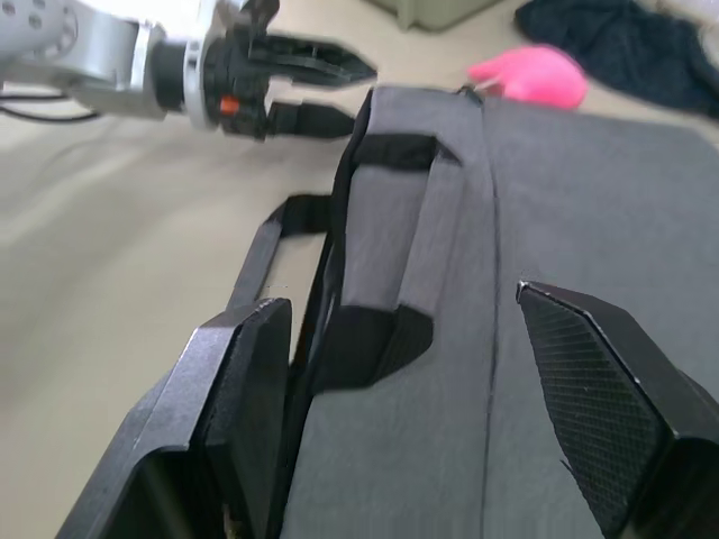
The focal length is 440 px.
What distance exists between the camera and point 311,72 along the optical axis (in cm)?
26.8

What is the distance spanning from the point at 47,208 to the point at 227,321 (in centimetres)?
30.8

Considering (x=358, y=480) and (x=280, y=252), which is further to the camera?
(x=280, y=252)

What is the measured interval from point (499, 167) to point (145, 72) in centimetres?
23.3

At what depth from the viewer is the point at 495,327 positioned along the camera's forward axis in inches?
8.52

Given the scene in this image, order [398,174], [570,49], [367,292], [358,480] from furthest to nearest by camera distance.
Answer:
1. [570,49]
2. [398,174]
3. [367,292]
4. [358,480]

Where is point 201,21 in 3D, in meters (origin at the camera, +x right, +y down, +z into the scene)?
(-0.094, -0.148, 0.265)

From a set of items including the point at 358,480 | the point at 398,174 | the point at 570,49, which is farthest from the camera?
the point at 570,49

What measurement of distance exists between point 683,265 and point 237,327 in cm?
28.5

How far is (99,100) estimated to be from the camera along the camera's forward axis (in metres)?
0.278

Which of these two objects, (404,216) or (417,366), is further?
(404,216)

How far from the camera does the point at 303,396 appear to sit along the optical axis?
0.189 metres

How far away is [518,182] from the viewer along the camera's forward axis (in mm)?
287

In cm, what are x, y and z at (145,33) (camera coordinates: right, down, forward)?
(-12.8, -14.1, 26.5)

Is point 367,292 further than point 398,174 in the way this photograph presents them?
No

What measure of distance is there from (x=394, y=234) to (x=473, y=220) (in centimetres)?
5.0

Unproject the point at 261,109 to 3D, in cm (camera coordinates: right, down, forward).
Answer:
(-6.2, -10.3, 28.9)

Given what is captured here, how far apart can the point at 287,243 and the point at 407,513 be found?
18.7 cm

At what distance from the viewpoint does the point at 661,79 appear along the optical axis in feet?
1.393

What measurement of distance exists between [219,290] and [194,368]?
222 mm

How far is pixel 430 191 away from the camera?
0.818ft

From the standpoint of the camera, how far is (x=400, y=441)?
18.0 cm

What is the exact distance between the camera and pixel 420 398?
0.189m
